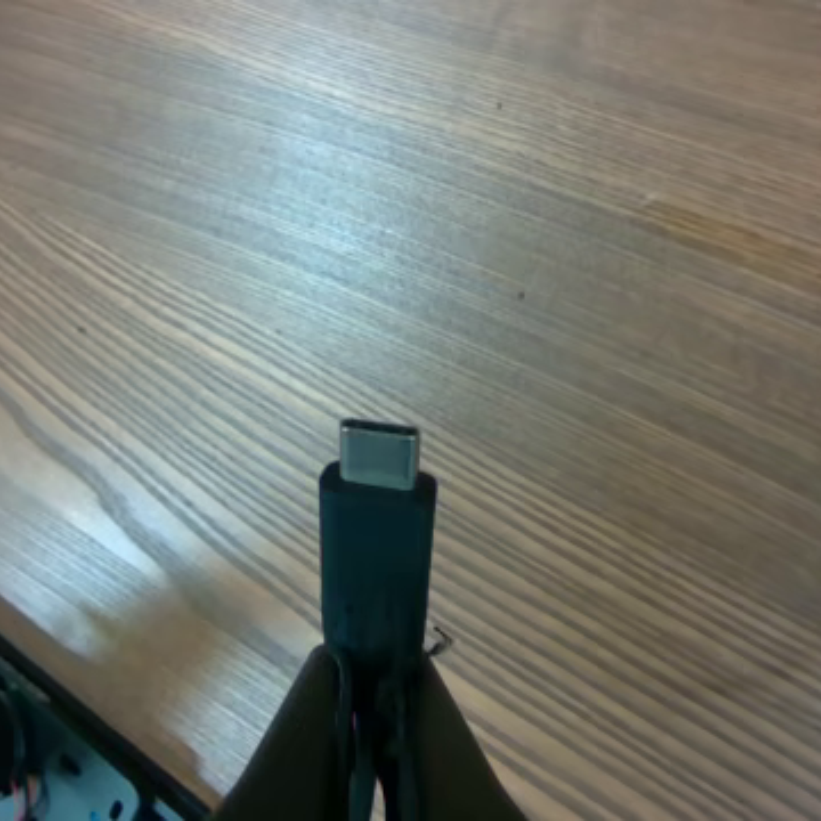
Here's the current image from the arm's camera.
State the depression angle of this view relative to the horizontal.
72°
